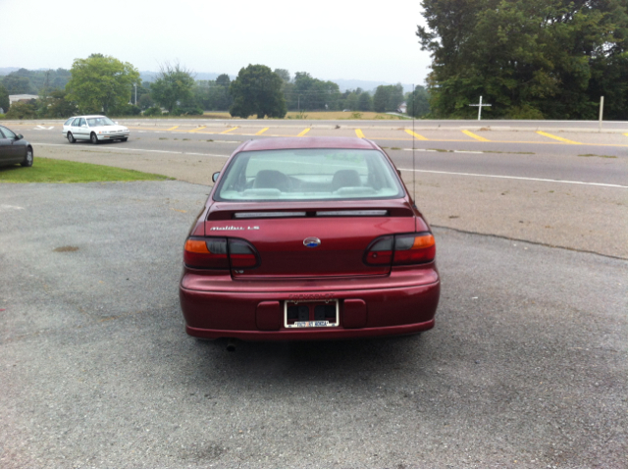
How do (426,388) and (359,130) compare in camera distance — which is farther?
(359,130)

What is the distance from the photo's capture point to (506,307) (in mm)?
4633

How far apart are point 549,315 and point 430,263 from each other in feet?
5.43

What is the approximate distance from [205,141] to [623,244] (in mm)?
20653

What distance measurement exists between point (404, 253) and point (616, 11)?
166 feet

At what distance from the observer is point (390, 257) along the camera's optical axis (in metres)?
3.28

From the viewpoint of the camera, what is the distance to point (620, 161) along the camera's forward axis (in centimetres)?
1480

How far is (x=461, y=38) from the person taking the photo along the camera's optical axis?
158 feet

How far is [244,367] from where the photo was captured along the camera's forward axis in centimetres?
364

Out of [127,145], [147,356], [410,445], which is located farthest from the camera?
[127,145]

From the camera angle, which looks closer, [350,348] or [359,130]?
[350,348]

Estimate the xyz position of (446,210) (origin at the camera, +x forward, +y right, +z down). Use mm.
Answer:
(9031, 2176, -401)

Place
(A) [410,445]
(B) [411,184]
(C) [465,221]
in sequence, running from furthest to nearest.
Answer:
(B) [411,184] > (C) [465,221] > (A) [410,445]

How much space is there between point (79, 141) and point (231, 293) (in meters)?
28.0

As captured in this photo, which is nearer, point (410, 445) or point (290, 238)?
point (410, 445)

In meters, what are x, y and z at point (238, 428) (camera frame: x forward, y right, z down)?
(2.88, -0.39, 1.01)

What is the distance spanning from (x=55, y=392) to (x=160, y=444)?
94 centimetres

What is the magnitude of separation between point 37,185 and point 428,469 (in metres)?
11.5

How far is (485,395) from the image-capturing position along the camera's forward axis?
3.17 m

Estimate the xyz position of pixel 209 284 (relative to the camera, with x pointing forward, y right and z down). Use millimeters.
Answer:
(3252, -616, 289)

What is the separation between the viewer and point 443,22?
159 feet

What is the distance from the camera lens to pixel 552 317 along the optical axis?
4387mm

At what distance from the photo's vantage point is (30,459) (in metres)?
2.60
